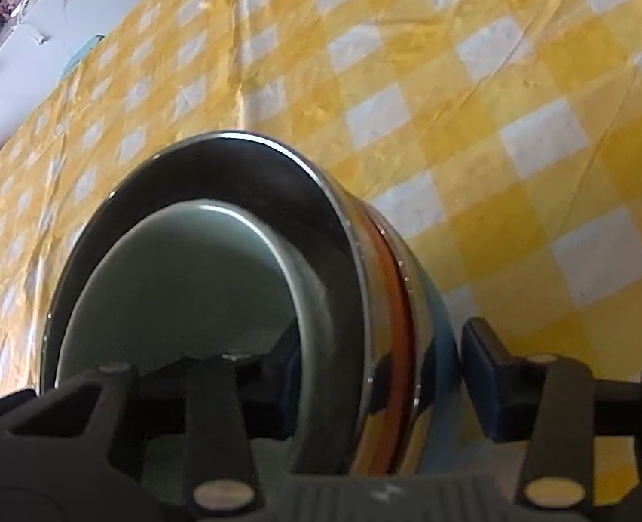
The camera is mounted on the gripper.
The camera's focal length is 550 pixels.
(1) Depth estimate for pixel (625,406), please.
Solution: 8.4 centimeters
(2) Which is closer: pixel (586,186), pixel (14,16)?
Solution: pixel (586,186)
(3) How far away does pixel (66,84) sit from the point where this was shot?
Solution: 58.0 centimeters
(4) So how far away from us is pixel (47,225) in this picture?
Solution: 46.1 centimeters
